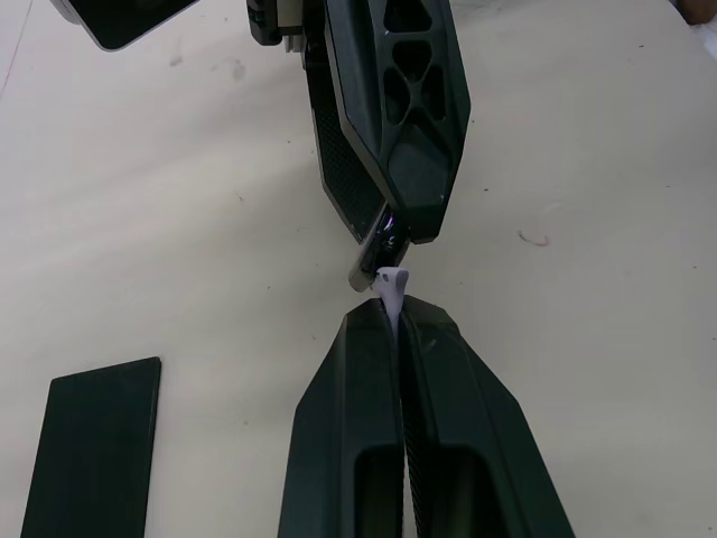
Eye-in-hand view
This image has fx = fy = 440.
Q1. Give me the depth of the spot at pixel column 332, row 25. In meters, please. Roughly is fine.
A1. 0.09 meters

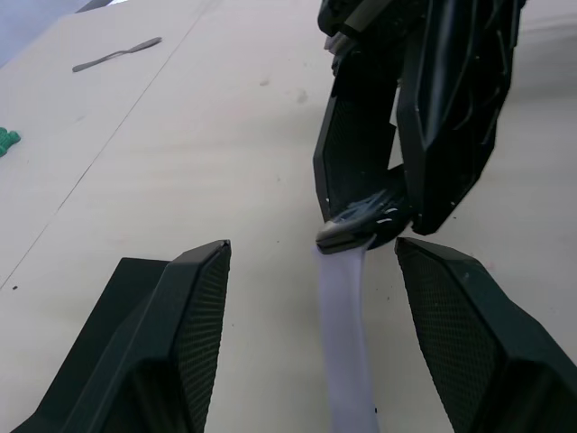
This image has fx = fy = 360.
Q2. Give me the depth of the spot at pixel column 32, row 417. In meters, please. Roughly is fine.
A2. 0.19 meters

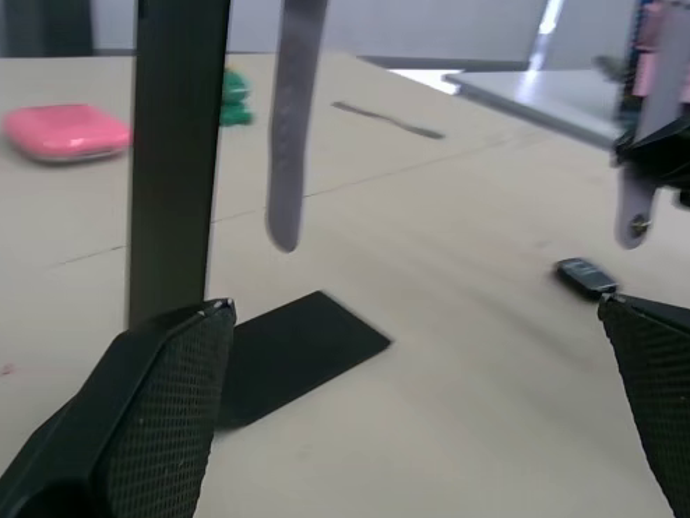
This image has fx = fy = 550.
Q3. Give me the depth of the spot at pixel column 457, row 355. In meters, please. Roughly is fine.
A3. 0.29 meters

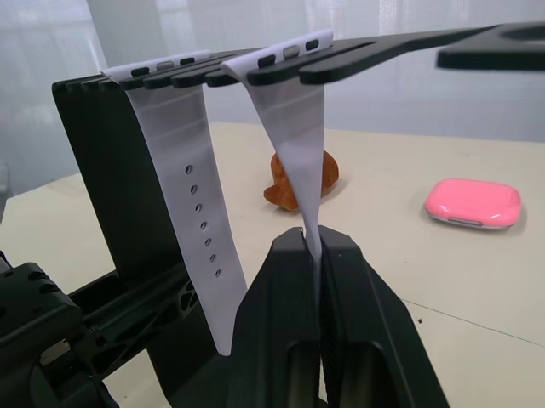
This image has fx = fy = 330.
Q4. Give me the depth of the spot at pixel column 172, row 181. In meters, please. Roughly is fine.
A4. 0.10 meters

